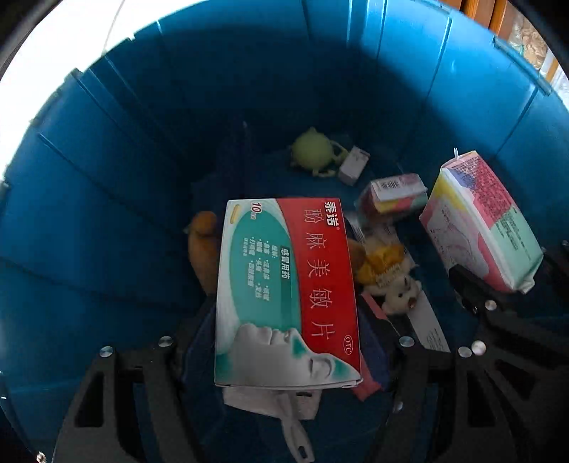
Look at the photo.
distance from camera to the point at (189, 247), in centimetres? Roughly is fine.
23 cm
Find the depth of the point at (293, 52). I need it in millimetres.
206 mm
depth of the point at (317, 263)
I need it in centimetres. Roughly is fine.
11 cm
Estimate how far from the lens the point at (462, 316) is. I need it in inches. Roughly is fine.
8 in
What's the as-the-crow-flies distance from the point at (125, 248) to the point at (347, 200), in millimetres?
303 mm
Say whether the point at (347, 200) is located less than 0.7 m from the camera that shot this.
yep
